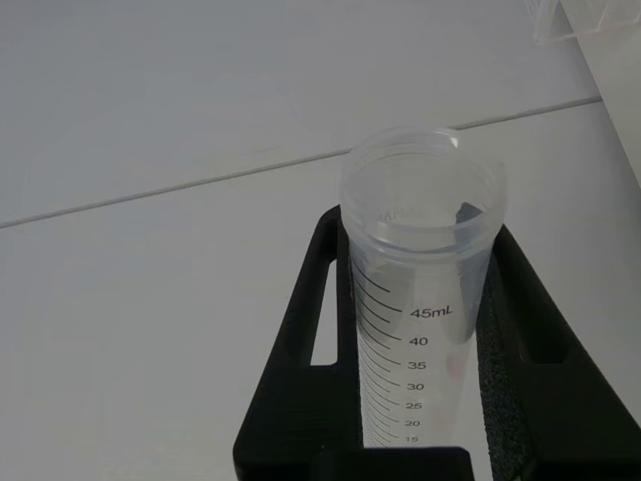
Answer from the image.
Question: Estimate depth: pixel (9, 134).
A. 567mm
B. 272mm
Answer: A. 567mm

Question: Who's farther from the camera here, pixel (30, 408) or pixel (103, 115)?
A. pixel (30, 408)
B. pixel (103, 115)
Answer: B. pixel (103, 115)

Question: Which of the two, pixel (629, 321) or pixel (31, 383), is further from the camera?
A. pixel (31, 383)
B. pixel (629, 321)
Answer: A. pixel (31, 383)

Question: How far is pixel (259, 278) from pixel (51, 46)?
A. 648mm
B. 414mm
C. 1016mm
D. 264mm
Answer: B. 414mm

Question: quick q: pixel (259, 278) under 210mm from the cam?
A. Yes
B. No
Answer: B. No

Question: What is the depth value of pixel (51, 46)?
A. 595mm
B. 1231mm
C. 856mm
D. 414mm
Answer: A. 595mm

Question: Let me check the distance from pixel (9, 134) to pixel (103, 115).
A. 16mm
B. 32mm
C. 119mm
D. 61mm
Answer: C. 119mm

